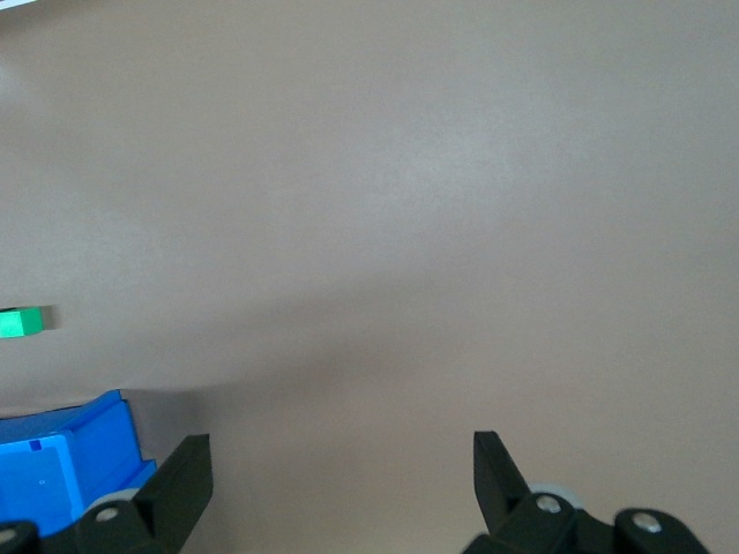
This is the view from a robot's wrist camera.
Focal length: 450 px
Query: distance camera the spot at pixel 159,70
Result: Approx. 58.5 centimeters.
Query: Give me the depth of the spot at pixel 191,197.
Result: Approx. 60.8 centimeters.
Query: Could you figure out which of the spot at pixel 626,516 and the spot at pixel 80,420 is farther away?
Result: The spot at pixel 80,420.
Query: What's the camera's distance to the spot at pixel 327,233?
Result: Approx. 60.8 centimeters.
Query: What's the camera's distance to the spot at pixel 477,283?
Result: Approx. 60.9 centimeters.
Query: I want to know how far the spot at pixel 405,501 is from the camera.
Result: Approx. 65.8 centimeters.
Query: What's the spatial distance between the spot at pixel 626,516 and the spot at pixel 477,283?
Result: Approx. 52.0 centimeters.
